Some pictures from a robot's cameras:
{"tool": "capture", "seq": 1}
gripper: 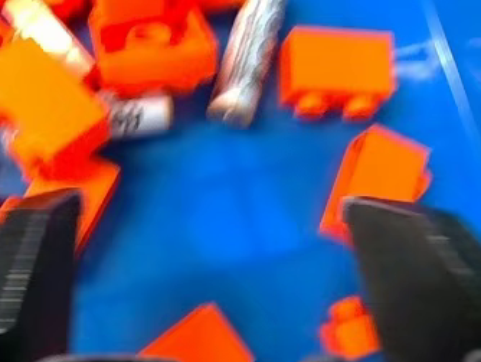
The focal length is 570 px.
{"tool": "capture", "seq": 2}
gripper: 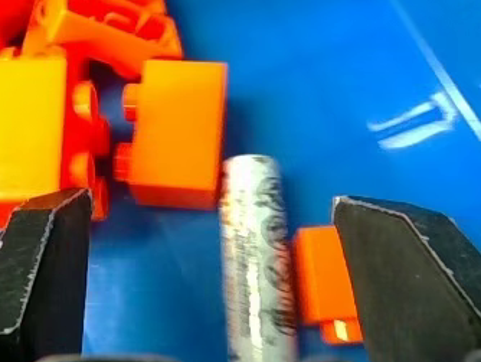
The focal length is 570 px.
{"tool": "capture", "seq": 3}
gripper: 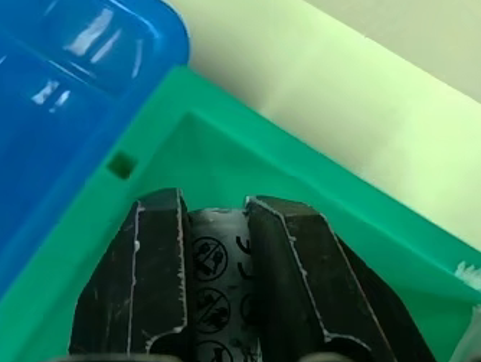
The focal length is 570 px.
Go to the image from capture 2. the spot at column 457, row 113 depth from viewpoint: 14.6 centimeters
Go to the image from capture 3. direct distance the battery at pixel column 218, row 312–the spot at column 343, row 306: 2.9 centimeters
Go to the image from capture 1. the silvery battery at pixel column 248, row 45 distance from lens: 16.2 centimeters
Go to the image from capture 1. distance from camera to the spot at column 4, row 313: 6.3 centimeters
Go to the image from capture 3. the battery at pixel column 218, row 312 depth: 9.3 centimeters
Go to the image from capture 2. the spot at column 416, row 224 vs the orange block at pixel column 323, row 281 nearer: The spot at column 416, row 224
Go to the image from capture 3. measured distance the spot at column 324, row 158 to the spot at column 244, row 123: 2.4 centimeters
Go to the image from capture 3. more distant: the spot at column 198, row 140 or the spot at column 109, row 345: The spot at column 198, row 140
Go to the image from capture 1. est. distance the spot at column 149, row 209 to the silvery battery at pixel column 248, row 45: 5.4 centimeters
